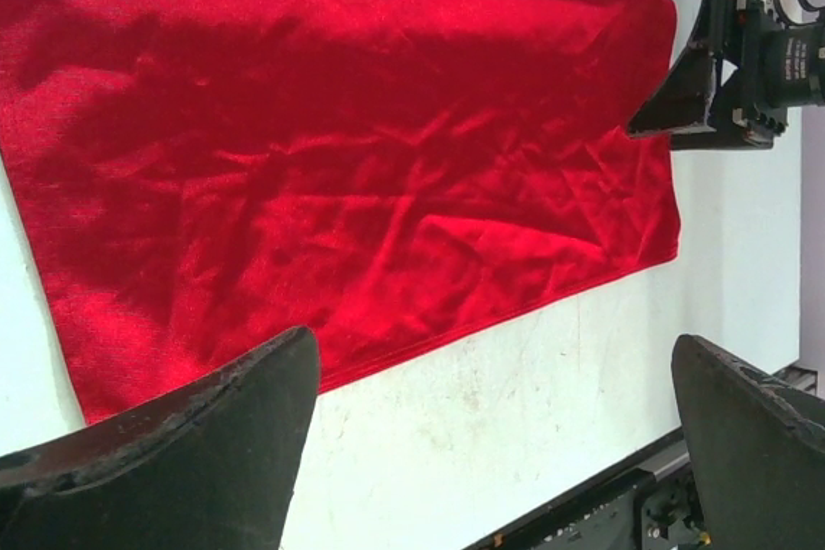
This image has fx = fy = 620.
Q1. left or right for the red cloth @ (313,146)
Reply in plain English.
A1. Relative to the end effector, the red cloth falls on the left.

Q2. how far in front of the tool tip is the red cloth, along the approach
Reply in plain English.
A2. Along where the gripper points, the separation between its tips and the red cloth is 186 mm.

